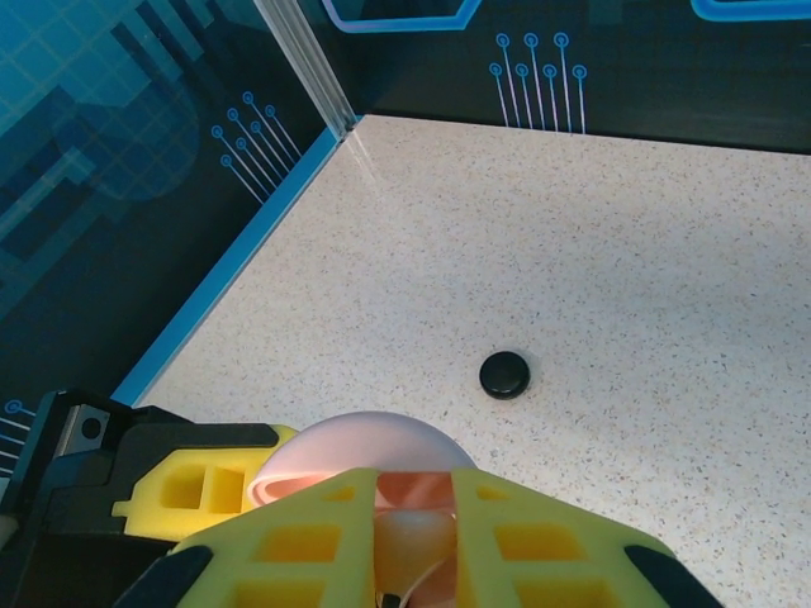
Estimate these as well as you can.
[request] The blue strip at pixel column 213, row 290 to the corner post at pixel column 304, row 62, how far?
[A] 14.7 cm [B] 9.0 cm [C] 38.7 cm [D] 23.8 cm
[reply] [C]
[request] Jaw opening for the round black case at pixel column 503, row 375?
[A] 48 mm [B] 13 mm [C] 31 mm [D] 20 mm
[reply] [A]
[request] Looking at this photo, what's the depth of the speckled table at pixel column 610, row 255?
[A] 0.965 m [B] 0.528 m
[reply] [B]
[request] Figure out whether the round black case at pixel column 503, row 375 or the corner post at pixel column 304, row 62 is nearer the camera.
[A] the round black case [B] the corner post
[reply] [A]
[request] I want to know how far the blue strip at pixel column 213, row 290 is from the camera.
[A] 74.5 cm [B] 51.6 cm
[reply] [A]
